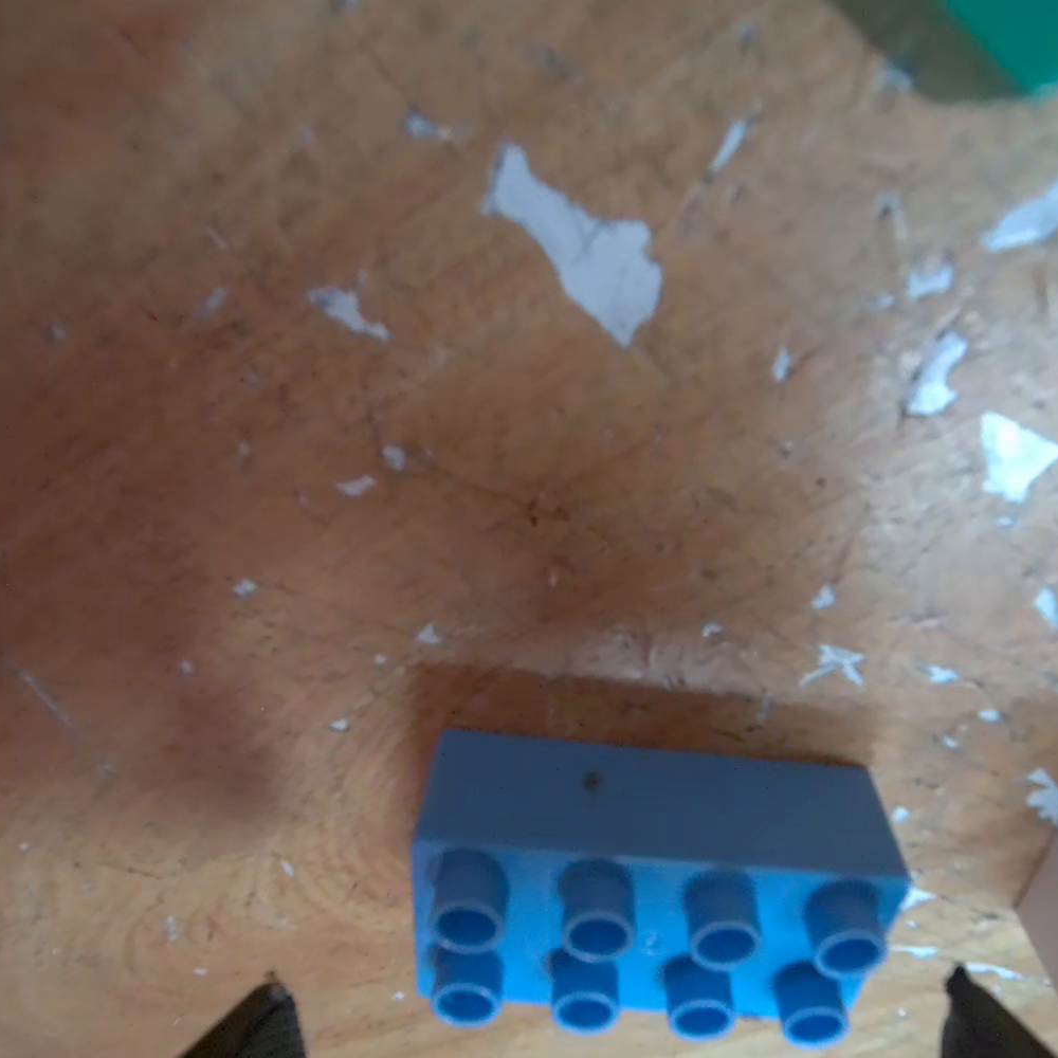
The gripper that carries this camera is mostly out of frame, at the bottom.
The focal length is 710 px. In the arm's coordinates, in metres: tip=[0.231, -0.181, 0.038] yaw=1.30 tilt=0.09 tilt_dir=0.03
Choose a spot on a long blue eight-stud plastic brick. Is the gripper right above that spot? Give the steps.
Long blue eight-stud plastic brick: pixel (654, 880)
Spot straight below the gripper: (611, 997)
Error right in the image: about 0.005 m
Error up in the image: about 0.019 m
Image right, in the arm's axes = (cos(yaw), sin(yaw)) = (cos(1.30), sin(1.30)) = (0.267, 0.964)
Image up, in the arm's axes = (-sin(yaw), cos(yaw)) = (-0.964, 0.267)
Move = error right * image right + error up * image up = 0.005 * (0.267, 0.964) + 0.019 * (-0.964, 0.267) = (-0.017, 0.010) m
Target = tip + move = (0.231, -0.181) + (-0.017, 0.010) = (0.214, -0.171) m
Distance to move = sqrt((-0.017)^2 + 0.010^2) = 0.01972 m
Lined up (within 0.02 m)? 0.01972 < 0.02, so yes
